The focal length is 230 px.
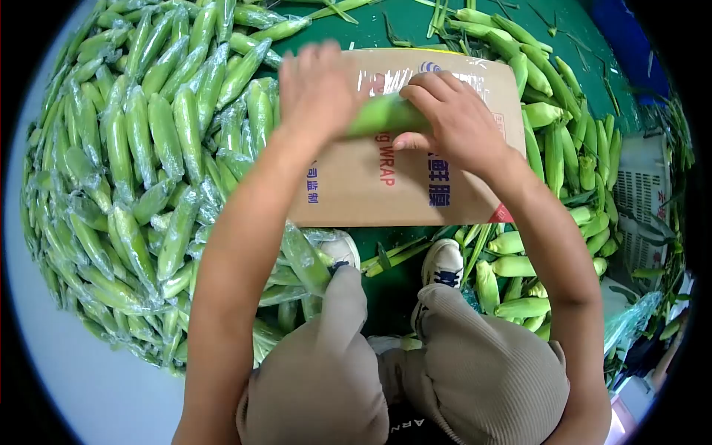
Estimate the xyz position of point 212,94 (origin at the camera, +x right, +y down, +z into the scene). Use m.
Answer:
(-0.319, -0.291, 0.382)

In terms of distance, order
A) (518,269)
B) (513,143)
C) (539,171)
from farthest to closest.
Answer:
(518,269)
(539,171)
(513,143)

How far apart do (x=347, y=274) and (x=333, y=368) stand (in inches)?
9.90

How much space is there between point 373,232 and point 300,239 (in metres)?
0.237

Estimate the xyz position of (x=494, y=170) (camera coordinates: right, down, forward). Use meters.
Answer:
(0.158, -0.059, 0.217)

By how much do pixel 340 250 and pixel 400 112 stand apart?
341mm

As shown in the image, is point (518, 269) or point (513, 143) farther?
point (518, 269)

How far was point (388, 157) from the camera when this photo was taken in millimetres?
337

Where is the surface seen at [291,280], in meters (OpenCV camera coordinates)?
(-0.143, 0.134, 0.504)

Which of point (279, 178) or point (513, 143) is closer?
point (279, 178)

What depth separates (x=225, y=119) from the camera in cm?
41.7

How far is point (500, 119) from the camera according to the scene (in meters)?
0.300

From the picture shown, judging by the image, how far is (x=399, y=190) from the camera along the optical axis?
341 mm

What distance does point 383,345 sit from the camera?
1.790ft

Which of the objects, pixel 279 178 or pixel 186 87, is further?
pixel 186 87

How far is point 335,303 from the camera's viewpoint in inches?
12.69

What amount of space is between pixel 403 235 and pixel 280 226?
380mm

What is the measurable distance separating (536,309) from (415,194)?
548 mm

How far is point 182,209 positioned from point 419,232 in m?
0.531

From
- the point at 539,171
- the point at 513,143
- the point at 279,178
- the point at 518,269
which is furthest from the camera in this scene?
the point at 518,269

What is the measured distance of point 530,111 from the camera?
36.4 cm

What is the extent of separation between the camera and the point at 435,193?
1.106 feet

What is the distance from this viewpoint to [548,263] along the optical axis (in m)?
0.203
